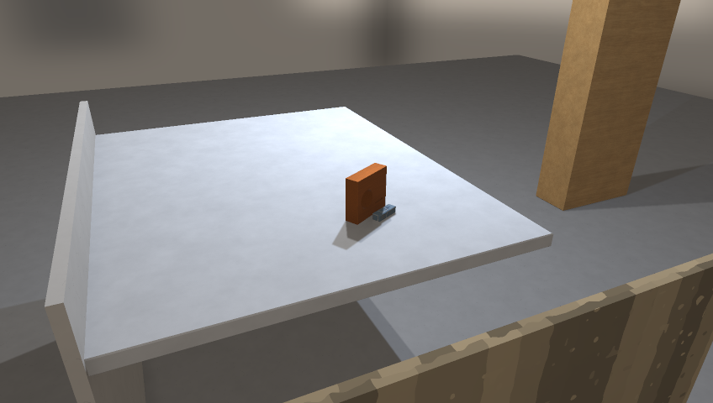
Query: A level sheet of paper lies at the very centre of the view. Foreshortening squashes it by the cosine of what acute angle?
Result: about 64 deg
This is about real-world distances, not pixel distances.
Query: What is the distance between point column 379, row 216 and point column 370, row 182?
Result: about 7 cm
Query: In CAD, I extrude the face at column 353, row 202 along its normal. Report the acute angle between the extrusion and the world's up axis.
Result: about 90 deg
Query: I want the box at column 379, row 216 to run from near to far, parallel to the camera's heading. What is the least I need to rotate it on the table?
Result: about 38 deg
